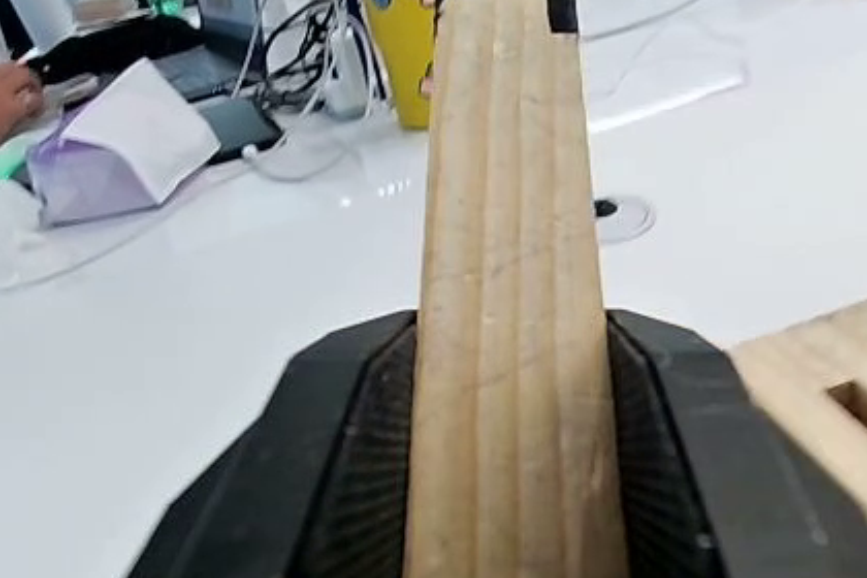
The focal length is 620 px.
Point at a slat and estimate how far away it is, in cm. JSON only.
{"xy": [517, 572], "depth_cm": 7.5}
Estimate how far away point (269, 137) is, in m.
0.61
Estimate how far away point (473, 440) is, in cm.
8.3
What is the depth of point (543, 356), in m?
0.09
